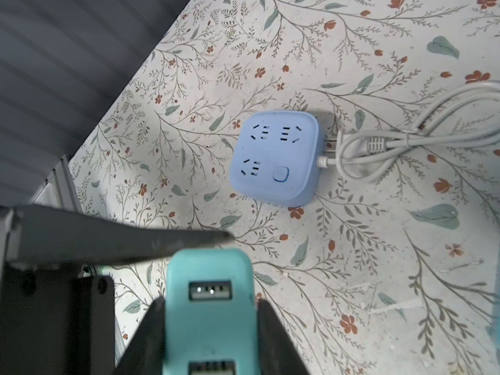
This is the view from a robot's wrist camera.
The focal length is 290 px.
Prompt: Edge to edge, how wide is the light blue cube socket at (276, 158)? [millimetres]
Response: Around 99 millimetres

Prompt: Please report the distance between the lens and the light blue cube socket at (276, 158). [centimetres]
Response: Around 32.1 centimetres

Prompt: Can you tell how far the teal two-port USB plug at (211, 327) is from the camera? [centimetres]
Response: Around 7.9 centimetres

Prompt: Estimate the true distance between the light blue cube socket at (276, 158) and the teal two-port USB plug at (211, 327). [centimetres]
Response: Around 25.5 centimetres

